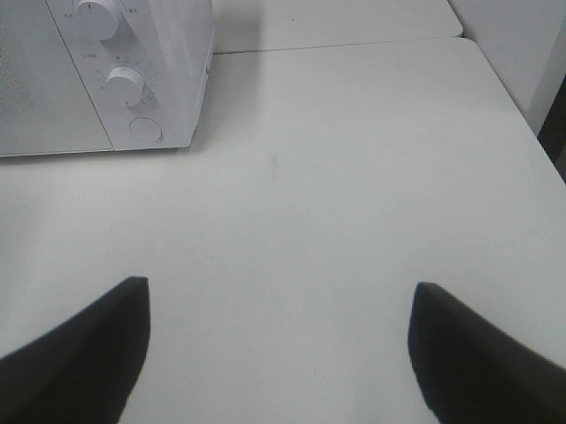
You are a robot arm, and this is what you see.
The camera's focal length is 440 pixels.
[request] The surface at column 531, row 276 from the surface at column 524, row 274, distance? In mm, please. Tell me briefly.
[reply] I get 5mm.
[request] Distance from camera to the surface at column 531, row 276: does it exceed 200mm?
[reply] yes
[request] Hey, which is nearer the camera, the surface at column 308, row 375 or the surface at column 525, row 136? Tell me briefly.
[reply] The surface at column 308, row 375 is in front.
